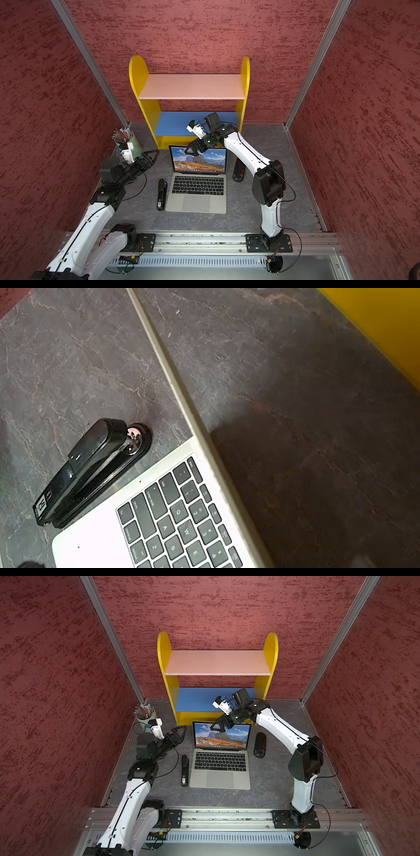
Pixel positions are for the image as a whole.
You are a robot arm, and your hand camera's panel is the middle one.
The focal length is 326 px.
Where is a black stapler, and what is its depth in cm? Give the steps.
Location: (95, 469)
Edge pixels: (35, 516), (137, 423)
Span in the image = √((137 − 35)² + (516 − 423)²) = 138 px
Physical span ≈ 14.7 cm
Depth = focal length × physical span / span in the image = 326 × 14.7 / 138 = 34.7 cm
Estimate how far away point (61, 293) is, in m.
0.511
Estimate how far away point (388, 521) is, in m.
0.253
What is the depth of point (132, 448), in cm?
35.9
